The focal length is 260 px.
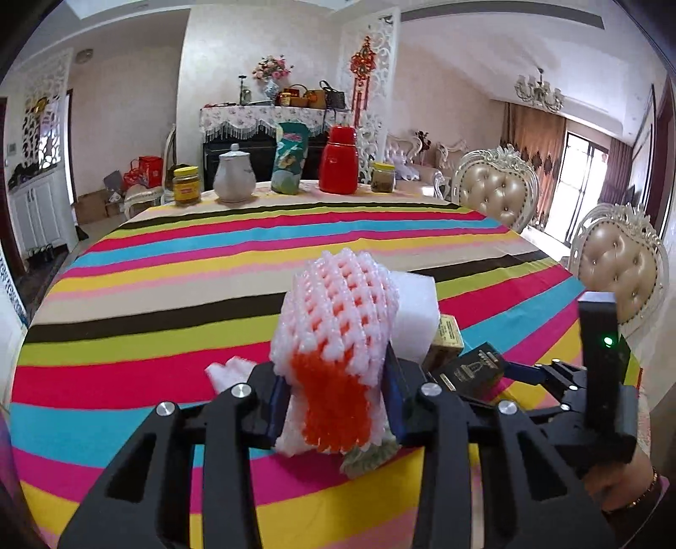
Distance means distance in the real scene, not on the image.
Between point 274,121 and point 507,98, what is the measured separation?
15.244ft

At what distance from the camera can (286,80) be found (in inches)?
84.96

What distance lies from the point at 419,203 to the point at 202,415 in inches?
36.32

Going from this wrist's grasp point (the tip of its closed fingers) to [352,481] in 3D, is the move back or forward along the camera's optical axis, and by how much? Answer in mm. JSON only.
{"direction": "forward", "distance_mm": 24}

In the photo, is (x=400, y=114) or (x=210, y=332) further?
(x=400, y=114)

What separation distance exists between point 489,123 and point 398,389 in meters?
5.841

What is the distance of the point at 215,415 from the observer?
61 mm

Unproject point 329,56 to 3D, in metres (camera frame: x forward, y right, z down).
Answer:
(2.216, -0.091, -2.577)

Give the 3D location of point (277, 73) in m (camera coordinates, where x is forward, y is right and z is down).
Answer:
(1.936, -0.586, -2.018)

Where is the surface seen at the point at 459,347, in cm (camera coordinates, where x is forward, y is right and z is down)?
(22.5, 11.8, 6.7)

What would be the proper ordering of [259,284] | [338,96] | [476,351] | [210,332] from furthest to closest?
[338,96] > [259,284] > [210,332] > [476,351]

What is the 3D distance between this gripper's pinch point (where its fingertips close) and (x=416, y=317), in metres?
0.100

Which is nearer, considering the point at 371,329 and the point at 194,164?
the point at 371,329

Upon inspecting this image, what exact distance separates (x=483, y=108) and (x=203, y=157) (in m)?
4.939

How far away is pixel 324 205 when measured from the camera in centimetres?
71.3

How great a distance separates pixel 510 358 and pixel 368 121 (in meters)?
2.626

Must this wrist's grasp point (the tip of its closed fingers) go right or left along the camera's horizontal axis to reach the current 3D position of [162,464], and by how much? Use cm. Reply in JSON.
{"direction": "left", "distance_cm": 4.3}

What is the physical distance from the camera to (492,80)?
3084mm

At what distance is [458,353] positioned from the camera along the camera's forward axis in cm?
22.8

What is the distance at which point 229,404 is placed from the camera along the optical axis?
0.067 metres

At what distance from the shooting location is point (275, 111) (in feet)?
6.776

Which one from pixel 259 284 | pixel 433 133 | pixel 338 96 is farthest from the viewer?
pixel 433 133

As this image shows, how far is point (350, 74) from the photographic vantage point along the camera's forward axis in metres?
2.213

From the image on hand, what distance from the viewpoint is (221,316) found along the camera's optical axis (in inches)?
11.64

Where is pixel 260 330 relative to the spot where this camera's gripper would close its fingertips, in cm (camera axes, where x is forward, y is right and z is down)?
(15.6, -8.8, 2.5)

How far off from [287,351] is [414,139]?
387.8 centimetres

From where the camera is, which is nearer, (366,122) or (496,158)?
(496,158)
